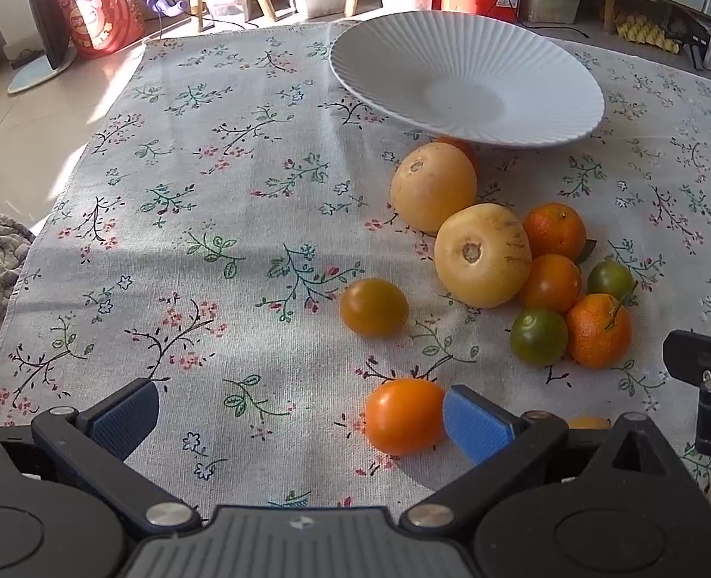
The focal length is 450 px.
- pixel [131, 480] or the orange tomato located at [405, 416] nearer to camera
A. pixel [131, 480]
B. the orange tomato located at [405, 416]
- A
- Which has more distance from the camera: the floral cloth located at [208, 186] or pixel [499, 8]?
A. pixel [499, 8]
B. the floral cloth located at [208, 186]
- A
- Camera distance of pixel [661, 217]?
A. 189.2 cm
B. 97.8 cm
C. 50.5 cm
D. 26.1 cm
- D
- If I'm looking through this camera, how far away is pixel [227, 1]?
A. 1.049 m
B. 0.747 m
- A
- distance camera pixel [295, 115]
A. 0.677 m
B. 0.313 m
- B
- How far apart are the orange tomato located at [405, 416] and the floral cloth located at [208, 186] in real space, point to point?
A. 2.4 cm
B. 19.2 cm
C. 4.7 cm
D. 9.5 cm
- B
